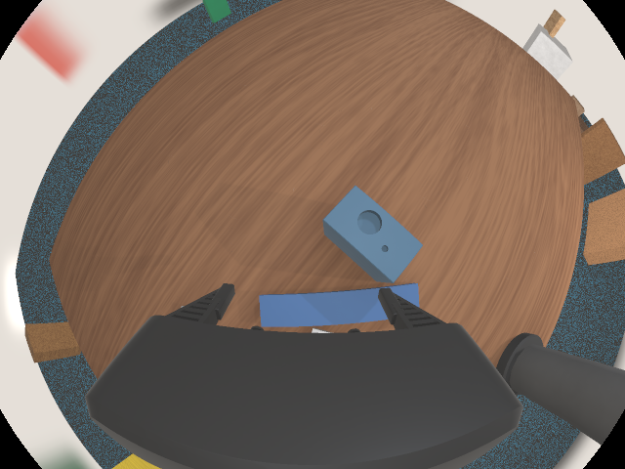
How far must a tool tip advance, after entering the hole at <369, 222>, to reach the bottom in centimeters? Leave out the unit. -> 0.6
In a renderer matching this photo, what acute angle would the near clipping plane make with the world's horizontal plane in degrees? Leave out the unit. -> 11
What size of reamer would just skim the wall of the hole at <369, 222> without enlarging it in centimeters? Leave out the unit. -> 1.9
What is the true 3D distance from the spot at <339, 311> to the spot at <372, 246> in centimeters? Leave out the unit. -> 7.6
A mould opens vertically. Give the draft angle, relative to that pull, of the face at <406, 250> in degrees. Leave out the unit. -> 90
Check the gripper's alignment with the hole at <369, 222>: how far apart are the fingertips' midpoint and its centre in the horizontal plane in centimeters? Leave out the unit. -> 6.6
